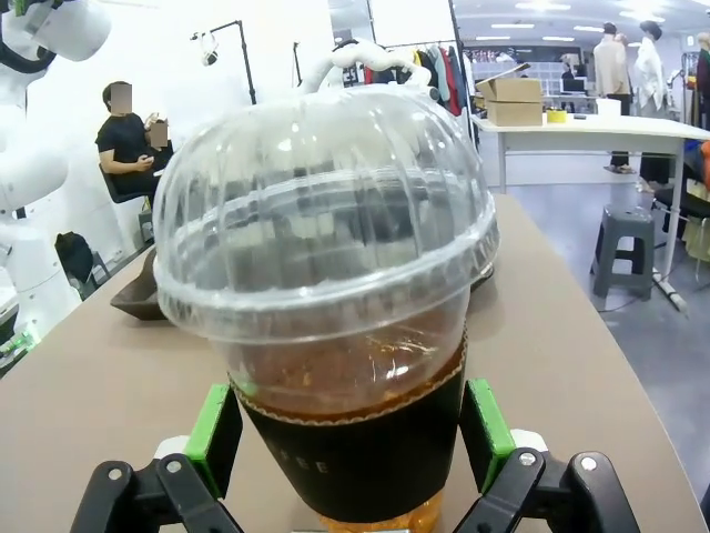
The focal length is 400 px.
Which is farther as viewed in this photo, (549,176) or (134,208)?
(549,176)

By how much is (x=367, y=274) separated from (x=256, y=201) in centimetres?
2.5

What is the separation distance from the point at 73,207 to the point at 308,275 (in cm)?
330.8

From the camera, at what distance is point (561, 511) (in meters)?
0.082

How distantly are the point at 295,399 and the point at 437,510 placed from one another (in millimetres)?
108

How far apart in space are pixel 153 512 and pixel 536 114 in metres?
1.578

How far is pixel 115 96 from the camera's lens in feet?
7.196

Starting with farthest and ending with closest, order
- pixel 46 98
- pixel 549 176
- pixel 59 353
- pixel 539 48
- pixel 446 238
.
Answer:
pixel 539 48 → pixel 549 176 → pixel 46 98 → pixel 59 353 → pixel 446 238

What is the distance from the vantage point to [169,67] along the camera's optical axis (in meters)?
2.125

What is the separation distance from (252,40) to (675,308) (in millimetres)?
2851

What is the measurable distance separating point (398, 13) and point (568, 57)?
2.545 meters

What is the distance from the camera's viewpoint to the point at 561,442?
18.7cm

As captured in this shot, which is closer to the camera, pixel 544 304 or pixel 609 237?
pixel 544 304

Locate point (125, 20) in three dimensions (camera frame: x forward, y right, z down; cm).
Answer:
(261.9, -203.5, -226.4)

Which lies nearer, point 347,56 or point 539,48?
point 347,56

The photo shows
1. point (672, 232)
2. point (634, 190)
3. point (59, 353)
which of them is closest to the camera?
point (59, 353)

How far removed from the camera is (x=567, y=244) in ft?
7.718

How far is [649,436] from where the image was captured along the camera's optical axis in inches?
6.70

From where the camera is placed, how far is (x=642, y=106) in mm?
2787

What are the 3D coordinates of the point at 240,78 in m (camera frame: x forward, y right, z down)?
(2.238, -0.724, -1.240)

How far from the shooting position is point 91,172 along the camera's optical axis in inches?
104.68

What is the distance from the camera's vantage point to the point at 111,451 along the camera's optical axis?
0.736ft

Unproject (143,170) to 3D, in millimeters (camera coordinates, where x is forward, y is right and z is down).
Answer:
(2499, -1496, -748)
